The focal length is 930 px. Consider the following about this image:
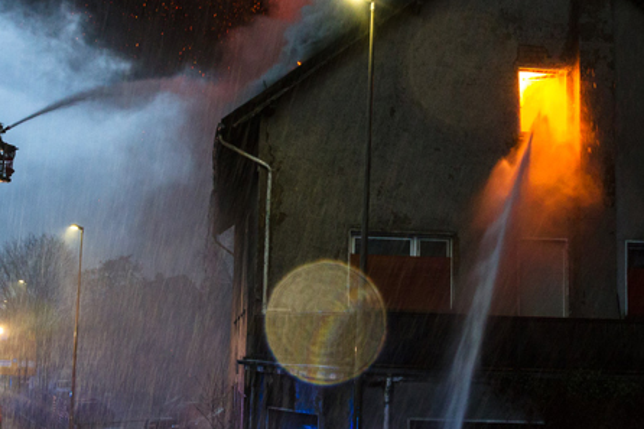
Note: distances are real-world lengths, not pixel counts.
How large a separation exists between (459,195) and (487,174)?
643 millimetres

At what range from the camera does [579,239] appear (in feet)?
53.8

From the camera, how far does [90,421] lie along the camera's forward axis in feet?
137

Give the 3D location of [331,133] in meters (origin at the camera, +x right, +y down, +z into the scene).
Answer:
(0.17, -1.44, 16.56)

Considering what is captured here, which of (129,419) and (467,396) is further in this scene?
(129,419)

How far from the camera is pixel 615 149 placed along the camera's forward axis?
16712mm

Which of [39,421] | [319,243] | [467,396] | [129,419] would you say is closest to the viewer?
[467,396]

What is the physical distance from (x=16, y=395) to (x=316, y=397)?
45.3 metres

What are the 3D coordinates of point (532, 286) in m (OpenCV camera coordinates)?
(3.72, 1.27, 16.49)

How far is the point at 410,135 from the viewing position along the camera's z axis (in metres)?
16.5

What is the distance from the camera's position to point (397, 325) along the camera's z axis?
13.9 m

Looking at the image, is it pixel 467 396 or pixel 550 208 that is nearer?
pixel 467 396

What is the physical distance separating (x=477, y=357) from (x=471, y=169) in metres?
4.05

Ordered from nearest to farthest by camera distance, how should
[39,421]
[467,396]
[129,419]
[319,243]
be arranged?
[467,396] < [319,243] < [39,421] < [129,419]

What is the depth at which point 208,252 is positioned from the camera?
57.1m

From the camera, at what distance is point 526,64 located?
17.1m

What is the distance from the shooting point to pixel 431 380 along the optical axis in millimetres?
13799

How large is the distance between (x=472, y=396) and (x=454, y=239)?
3.47m

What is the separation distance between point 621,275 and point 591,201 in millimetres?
1414

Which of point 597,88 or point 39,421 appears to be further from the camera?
point 39,421

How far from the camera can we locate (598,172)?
1658 cm

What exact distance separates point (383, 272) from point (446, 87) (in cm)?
355

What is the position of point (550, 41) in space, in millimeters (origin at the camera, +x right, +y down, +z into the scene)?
(4296, -3246, 17190)
